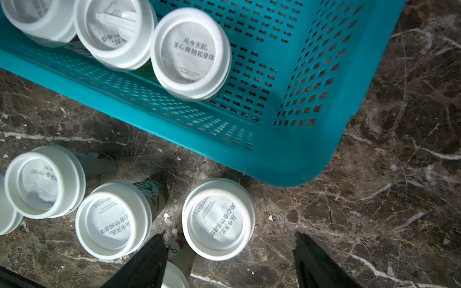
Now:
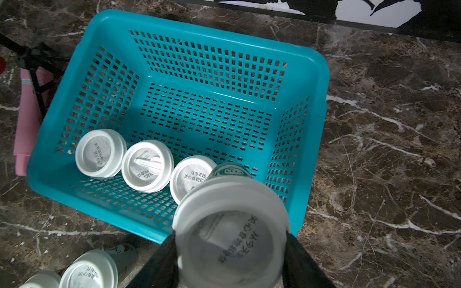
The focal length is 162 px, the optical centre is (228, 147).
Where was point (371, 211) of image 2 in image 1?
[417, 136]
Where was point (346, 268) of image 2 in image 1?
[369, 199]
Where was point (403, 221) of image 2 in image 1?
[454, 151]
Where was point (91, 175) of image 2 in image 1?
[26, 28]
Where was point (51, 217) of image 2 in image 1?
[4, 116]
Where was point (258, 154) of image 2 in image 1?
[281, 48]
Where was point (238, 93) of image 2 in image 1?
out of view
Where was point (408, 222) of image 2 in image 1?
[459, 153]
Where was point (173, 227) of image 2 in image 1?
moved
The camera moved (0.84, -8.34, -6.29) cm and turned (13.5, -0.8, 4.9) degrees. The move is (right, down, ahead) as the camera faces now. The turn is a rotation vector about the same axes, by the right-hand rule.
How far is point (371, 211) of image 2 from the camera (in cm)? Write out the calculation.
In image 1: (417, 136)
Lens distortion: small, but non-square pixels can throw off triangulation
Estimated depth ≈ 26.4 cm
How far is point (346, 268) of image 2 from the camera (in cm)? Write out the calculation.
In image 1: (369, 199)
Lens distortion: small, but non-square pixels can throw off triangulation
Estimated depth ≈ 25.4 cm
